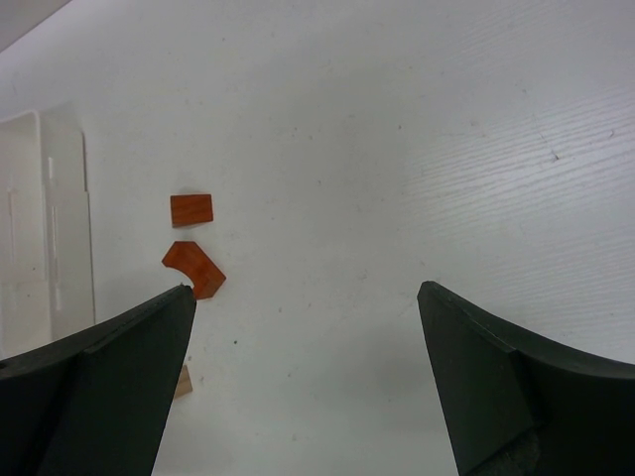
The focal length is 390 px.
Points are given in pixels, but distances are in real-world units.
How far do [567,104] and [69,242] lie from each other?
0.530 meters

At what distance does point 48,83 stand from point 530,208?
614mm

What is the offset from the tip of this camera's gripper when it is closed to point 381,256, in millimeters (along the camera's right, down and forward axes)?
(60, -5, 197)

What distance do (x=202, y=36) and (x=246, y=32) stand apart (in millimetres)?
57

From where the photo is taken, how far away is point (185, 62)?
0.436 metres

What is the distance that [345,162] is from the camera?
36.0 centimetres

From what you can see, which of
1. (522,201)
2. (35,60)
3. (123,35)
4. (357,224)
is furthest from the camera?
(35,60)

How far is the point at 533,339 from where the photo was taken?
0.291ft

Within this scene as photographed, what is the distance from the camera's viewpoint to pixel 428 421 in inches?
12.93

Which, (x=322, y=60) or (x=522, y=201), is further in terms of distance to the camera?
(x=322, y=60)

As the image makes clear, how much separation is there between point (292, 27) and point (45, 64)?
15.10 inches

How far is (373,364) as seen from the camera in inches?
13.69

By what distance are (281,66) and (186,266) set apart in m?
0.227

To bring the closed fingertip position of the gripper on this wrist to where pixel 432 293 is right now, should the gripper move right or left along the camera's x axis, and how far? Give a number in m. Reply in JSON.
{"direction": "right", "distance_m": 0.043}

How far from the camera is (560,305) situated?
0.291m

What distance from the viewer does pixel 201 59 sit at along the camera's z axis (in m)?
0.427

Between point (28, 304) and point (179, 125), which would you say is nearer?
point (179, 125)

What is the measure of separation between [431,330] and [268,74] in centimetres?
33.9

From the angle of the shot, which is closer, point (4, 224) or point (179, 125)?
point (179, 125)

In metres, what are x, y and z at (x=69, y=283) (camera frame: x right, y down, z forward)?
(-0.299, 0.051, 0.465)

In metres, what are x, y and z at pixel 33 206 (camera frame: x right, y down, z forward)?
(-0.380, -0.045, 0.515)

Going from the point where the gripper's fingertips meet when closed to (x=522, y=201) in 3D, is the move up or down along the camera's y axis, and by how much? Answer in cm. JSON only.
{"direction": "up", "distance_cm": 4.9}

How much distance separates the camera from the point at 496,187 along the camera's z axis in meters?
0.309

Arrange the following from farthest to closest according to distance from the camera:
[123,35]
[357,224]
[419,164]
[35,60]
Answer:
[35,60] > [123,35] > [357,224] > [419,164]

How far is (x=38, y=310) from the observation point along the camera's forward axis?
511 mm

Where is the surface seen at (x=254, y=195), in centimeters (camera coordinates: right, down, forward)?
(-6.6, -4.6, 39.9)

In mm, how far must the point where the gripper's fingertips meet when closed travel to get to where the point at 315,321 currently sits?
229
